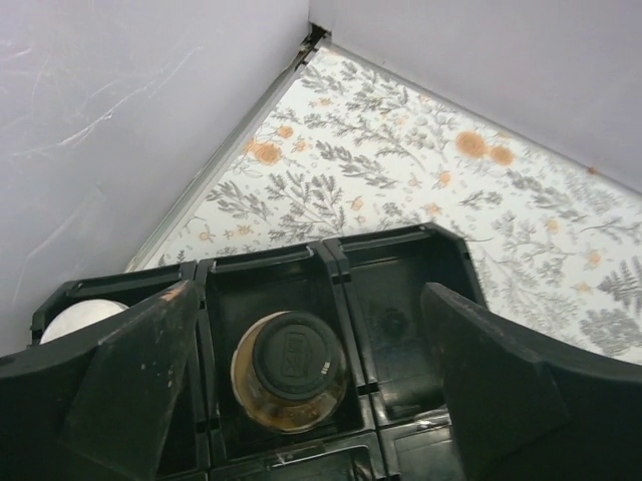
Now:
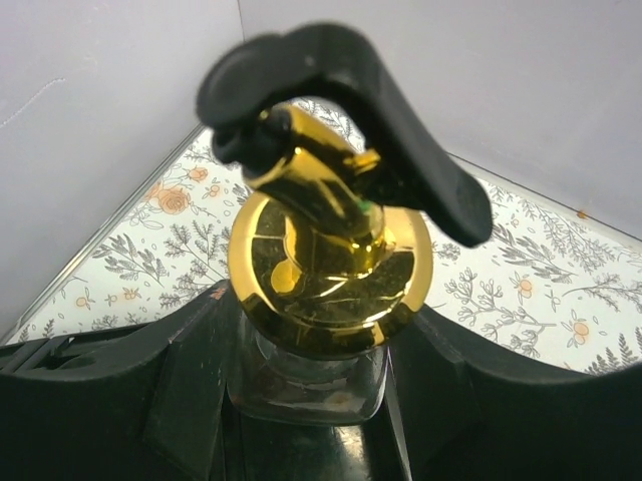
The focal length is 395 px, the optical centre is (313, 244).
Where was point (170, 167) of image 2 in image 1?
[259, 125]
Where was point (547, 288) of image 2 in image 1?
[568, 226]
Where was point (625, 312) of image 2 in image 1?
[626, 244]
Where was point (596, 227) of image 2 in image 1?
[603, 181]
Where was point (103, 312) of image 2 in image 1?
[224, 244]
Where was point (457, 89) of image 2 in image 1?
[503, 64]
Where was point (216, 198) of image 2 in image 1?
[303, 152]
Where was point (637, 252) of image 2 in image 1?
[634, 200]
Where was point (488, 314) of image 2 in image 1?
[525, 245]
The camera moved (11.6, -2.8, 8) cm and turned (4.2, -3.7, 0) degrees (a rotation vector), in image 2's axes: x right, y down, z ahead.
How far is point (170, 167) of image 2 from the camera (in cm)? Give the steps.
In image 1: (259, 125)
Lens distortion: small
Corrected for the turn = (259, 125) rotated by (-4.2, 3.7, 0) degrees = (286, 157)
Disparity in x = 286 − 170 = 116 px
Pixels from centre = 286 − 313 = -27 px
Depth = (focal length × move right − pixels from centre × move ahead) / disparity = (395 × 11.6 − (-27) × 8) / 116 = (4582 − (-216)) / 116 = 4798 / 116 = 41.4 cm
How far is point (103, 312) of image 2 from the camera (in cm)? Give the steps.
In image 1: (224, 244)
Lens distortion: small
Corrected for the turn = (224, 244) rotated by (-4.2, 3.7, 0) degrees = (250, 273)
Disparity in x = 250 − 103 = 147 px
Pixels from centre = 250 − 313 = -63 px
Depth = (focal length × move right − pixels from centre × move ahead) / disparity = (395 × 11.6 − (-63) × 8) / 147 = (4582 − (-504)) / 147 = 5086 / 147 = 34.6 cm
